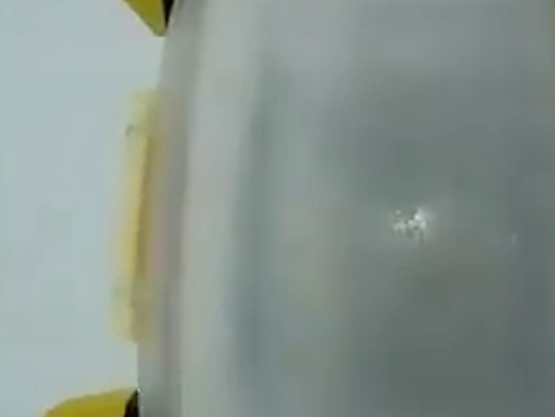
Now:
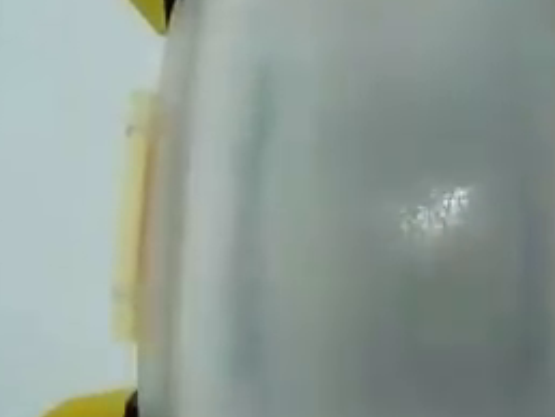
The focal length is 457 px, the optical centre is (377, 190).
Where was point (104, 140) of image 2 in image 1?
[15, 391]
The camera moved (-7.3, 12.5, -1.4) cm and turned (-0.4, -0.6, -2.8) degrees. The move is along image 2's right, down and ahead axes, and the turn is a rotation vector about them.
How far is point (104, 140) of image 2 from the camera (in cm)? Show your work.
Same point in image 1: (15, 391)
Lens distortion: too large to triangulate
Depth by eye ~ 19.2 cm
